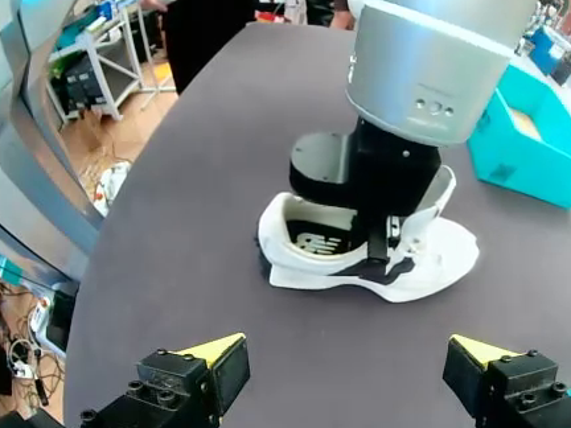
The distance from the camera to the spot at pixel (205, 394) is 0.073 meters.
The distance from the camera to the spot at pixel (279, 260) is 0.298 meters.
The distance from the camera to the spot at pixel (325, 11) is 1.797 meters.
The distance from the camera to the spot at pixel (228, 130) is 0.499 meters.
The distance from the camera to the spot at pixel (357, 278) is 0.310 meters.
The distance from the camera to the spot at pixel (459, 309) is 0.312 meters.
